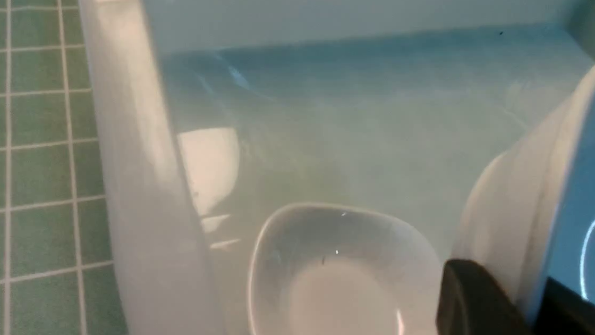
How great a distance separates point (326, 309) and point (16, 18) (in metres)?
0.340

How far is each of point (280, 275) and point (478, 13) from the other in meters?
0.333

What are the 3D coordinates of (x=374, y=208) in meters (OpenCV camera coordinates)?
(0.057, 0.030, 0.352)

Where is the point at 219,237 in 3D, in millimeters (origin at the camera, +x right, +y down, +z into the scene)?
(-51, 46, 319)

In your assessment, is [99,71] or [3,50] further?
[3,50]

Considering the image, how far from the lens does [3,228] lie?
0.991 feet

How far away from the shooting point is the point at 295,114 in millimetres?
391

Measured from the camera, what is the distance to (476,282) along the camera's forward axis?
99 millimetres

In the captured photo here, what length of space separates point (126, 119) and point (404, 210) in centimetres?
21.8

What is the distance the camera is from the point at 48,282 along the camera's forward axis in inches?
11.41

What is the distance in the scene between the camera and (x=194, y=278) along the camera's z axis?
0.167 m

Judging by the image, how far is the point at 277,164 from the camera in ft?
1.181

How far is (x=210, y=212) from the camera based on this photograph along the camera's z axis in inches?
12.93

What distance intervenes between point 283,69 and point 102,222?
0.194 m

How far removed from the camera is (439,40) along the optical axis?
472mm

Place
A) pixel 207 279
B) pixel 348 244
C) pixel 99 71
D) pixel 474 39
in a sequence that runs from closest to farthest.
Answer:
pixel 207 279, pixel 99 71, pixel 348 244, pixel 474 39

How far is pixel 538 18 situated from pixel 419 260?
1.036 feet

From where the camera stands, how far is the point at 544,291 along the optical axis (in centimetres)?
9.8

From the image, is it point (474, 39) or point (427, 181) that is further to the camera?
point (474, 39)

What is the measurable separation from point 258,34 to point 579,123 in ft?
1.143

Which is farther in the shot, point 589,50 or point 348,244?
point 589,50

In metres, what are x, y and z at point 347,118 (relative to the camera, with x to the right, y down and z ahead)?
(0.041, -0.040, 0.397)

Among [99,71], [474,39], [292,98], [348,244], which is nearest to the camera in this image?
[99,71]
